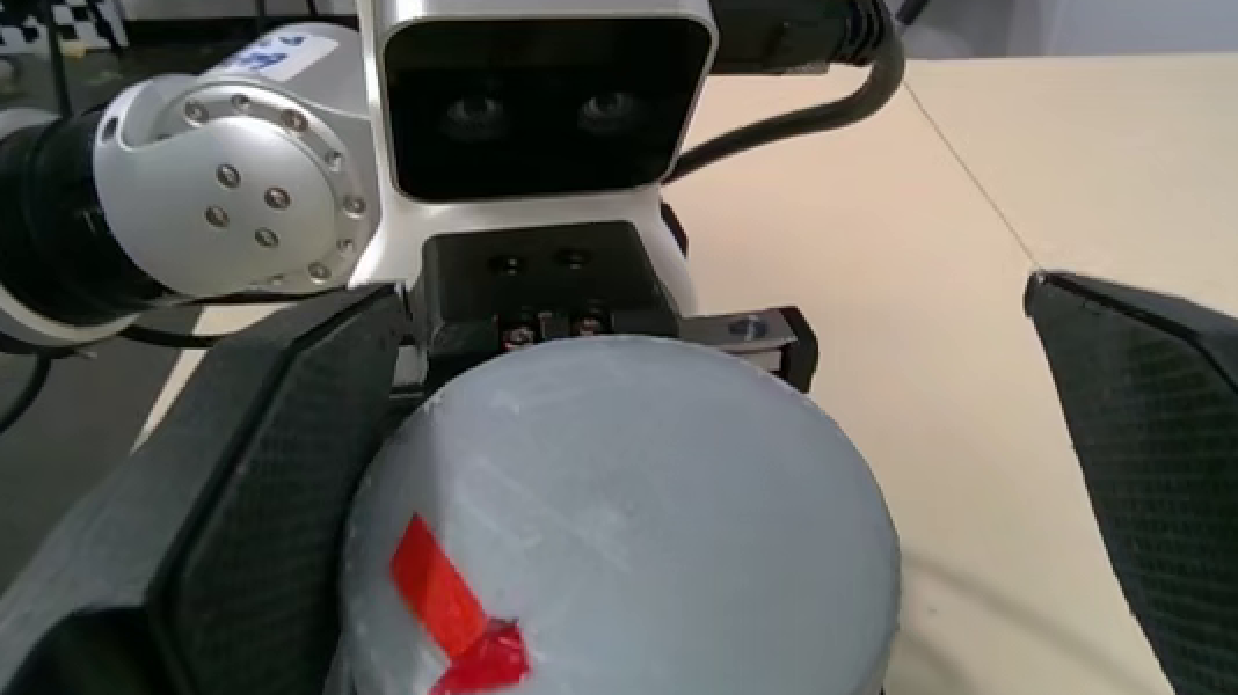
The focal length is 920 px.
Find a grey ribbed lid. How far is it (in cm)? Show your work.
Location: (675, 522)
Edges: (344, 565), (898, 565)
Size in pixels = 898 - 344 = 554 px
Actual size ~ 4.5 cm
Distance from the camera = focal length * actual size / size in pixels = 920 * 4.5 / 554 = 7.5 cm
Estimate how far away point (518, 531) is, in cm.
7.3
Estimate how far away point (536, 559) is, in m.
0.071
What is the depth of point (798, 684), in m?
0.066
